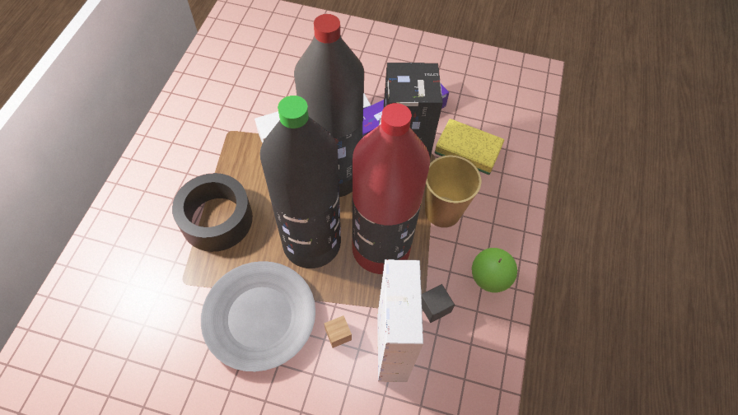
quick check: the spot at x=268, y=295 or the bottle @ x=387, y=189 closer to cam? the bottle @ x=387, y=189
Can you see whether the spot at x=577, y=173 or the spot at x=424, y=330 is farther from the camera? the spot at x=577, y=173
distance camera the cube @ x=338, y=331 approximately 722 mm
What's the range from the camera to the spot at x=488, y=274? approximately 745 mm
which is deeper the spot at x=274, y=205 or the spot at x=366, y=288 the spot at x=366, y=288
